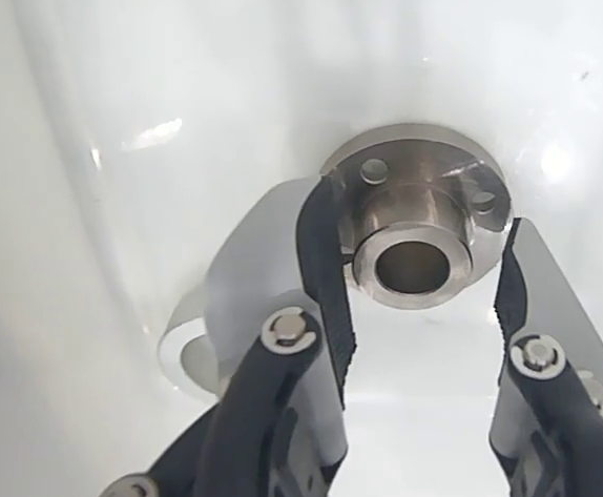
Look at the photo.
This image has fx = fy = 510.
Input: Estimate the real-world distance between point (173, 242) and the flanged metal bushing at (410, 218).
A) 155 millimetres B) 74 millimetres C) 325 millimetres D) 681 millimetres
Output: B
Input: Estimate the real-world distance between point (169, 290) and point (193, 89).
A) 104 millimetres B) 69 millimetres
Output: B
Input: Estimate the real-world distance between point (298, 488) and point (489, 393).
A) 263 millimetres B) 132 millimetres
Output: B
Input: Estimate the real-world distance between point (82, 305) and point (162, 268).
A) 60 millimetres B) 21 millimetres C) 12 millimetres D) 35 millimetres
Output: D
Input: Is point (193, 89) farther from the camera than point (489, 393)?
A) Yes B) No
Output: B
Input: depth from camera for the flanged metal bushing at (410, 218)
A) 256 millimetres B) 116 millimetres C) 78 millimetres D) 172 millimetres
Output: B
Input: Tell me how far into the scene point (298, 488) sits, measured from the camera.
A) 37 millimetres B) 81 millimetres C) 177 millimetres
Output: B
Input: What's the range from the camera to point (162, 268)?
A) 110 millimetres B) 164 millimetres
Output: B
